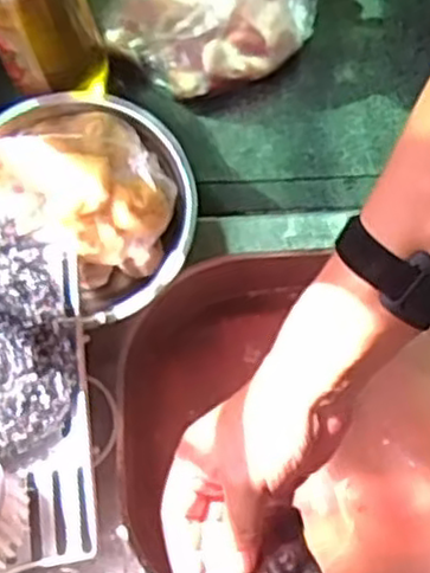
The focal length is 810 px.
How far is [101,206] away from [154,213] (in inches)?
1.39

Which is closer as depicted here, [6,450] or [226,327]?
[6,450]

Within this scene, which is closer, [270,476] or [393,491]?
[270,476]

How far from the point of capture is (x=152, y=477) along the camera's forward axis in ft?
1.93

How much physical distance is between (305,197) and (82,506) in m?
0.29

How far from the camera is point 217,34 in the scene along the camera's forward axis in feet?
2.06

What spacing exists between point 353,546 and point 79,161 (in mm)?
357

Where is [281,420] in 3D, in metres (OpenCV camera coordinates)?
(0.036, 0.074, 0.441)

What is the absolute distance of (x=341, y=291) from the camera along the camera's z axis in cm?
42.7

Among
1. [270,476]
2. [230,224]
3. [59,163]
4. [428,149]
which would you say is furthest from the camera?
[230,224]

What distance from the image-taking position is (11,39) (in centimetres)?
56.7

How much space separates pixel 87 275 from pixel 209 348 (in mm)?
129

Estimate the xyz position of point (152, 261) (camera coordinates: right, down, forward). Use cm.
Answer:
(-4.3, -1.7, 58.9)

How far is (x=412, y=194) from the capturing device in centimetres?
39.5

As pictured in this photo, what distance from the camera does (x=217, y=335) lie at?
0.68 m

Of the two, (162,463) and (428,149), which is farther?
(162,463)

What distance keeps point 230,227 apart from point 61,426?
20.8 cm

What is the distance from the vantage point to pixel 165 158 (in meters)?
0.60

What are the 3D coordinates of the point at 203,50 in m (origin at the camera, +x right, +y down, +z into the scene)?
(-0.007, -0.170, 0.626)

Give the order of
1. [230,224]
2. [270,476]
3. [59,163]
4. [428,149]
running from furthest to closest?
[230,224] > [59,163] > [270,476] > [428,149]

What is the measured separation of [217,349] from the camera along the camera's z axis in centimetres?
67.1

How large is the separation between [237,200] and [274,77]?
0.10 meters

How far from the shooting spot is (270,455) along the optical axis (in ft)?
1.45
